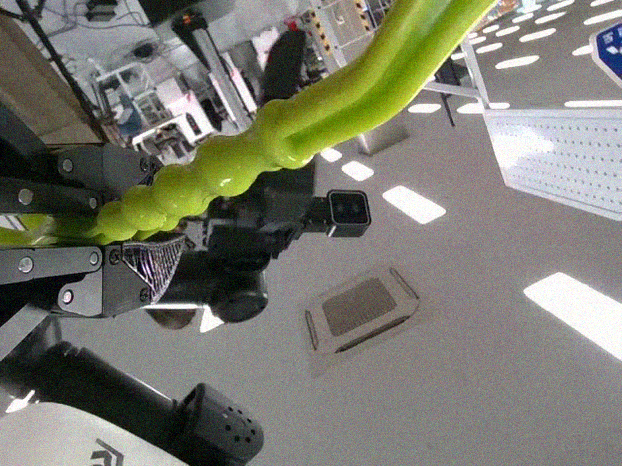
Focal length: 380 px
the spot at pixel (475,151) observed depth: 14.2 ft
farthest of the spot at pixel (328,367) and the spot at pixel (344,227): The spot at pixel (328,367)
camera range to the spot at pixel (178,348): 11.4 ft
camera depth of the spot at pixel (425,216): 11.9 ft
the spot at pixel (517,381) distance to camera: 6.2 ft
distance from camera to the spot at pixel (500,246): 9.2 ft
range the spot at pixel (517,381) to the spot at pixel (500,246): 3.9 ft
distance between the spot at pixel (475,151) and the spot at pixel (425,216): 4.2 ft
